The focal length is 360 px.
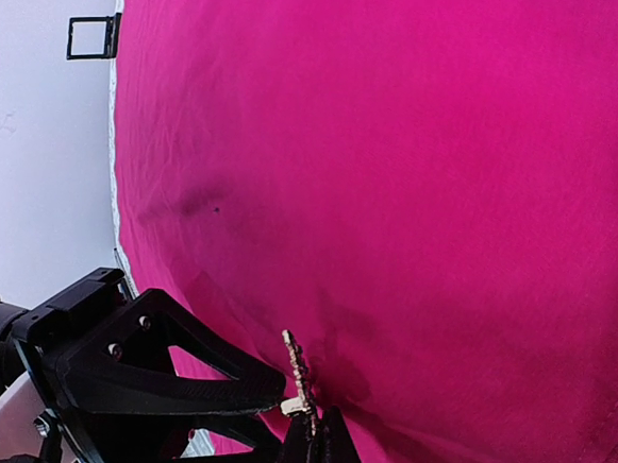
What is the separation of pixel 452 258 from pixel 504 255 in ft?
0.037

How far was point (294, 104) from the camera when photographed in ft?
0.328

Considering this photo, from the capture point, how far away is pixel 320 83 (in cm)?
8.9

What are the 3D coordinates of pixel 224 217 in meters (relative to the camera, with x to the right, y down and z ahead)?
(-0.035, -0.006, 0.151)

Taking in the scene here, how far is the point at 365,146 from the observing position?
80mm

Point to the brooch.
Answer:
(300,375)

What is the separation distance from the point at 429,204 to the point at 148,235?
0.292 meters

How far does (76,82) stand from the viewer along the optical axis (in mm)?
544

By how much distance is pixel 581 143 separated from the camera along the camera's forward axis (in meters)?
0.042

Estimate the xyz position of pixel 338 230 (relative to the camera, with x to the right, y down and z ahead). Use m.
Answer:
(0.007, 0.000, 0.091)

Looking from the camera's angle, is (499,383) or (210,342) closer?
(499,383)

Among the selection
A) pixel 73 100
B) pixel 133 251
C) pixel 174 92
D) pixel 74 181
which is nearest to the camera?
pixel 174 92

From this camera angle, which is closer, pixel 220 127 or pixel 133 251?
pixel 220 127

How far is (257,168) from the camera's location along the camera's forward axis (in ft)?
0.399

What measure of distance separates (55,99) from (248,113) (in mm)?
641

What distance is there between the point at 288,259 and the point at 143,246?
28.6 centimetres

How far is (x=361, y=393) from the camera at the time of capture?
9.2 centimetres

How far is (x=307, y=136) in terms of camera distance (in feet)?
0.316
